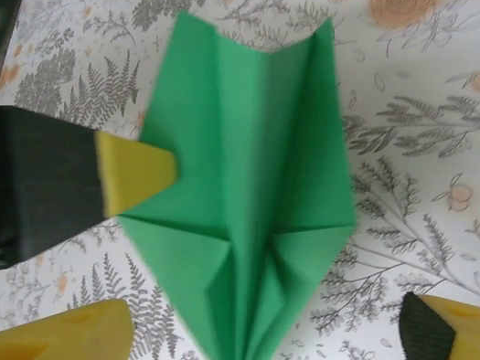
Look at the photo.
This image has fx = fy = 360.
**Question:** wrist view, how much up or down to line the jaws with the paper plane at <252, 195>? Give it in m.
**Answer:** I'd say 0.007m up.

**Question:** sideways move needed to align with the paper plane at <252, 195>? Give it in m.
**Answer:** It comes to 0.005m to the left.

**Question:** Robot, how far forward along the gripper's pointing direction is the paper plane at <252, 195> from your fingertips? Give it in m.
**Answer:** Approx. 0.052m.

